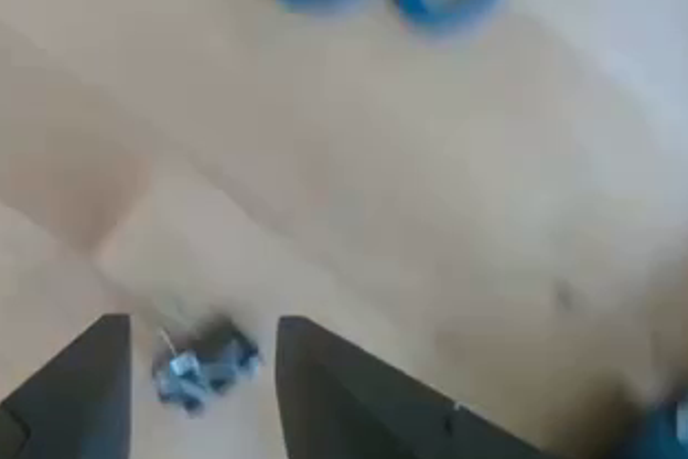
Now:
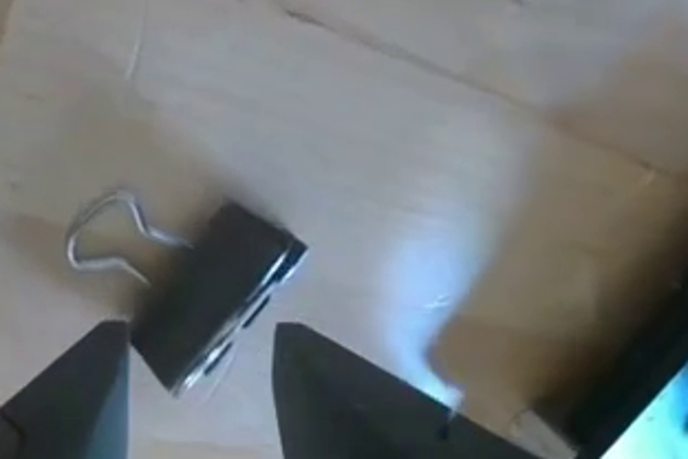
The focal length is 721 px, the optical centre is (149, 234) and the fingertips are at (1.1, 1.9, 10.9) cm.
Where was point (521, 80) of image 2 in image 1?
[414, 312]
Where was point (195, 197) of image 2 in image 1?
[208, 309]
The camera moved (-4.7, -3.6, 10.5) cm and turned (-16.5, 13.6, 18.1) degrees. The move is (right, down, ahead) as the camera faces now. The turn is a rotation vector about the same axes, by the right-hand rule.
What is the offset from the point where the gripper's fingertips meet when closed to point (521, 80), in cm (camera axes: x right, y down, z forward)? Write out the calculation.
Match in image 1: (414, 312)
Lens distortion: small
Corrected for the turn = (414, 312) rotated by (16.5, -13.6, -18.1) degrees = (216, 49)
Shift in x = 216 - 521 = -305 px
Pixels from centre = 216 - 149 = 67 px
Depth = (focal length × move right - pixels from centre × move ahead) / shift = (721 × (-4.7) - 67 × 10.5) / (-305) = (-3388.7 - 703.5) / (-305) = -4092.2 / (-305) = 13.4 cm
Right of the camera = (x - centre x) × depth / focal length = (521 - 149) × 13.4 / 721 = 6.9 cm
Down from the camera = (y - centre y) × depth / focal length = (80 - 234) × 13.4 / 721 = -2.9 cm
From the fingertips = (right, down, depth) - fingertips = (6.9, -2.9, 13.4) - (1.1, 1.9, 10.9) = (5.8, -4.8, 2.5) cm
Would the fingertips close on that exact spot? no
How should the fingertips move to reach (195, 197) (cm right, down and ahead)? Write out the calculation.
Match in image 1: (208, 309)
Lens distortion: small
Corrected for the turn = (208, 309) rotated by (16.5, -13.6, -18.1) degrees = (25, 107)
Shift in x = 25 - 195 = -170 px
Pixels from centre = 25 - 149 = -124 px
Depth = (focal length × move right - pixels from centre × move ahead) / shift = (721 × (-4.7) - (-124) × 10.5) / (-170) = (-3388.7 - (-1302)) / (-170) = -2086.7 / (-170) = 12.3 cm
Right of the camera = (x - centre x) × depth / focal length = (195 - 149) × 12.3 / 721 = 0.8 cm
Down from the camera = (y - centre y) × depth / focal length = (197 - 234) × 12.3 / 721 = -0.6 cm
From the fingertips = (right, down, depth) - fingertips = (0.8, -0.6, 12.3) - (1.1, 1.9, 10.9) = (-0.3, -2.5, 1.4) cm
Would the fingertips close on that exact spot? no
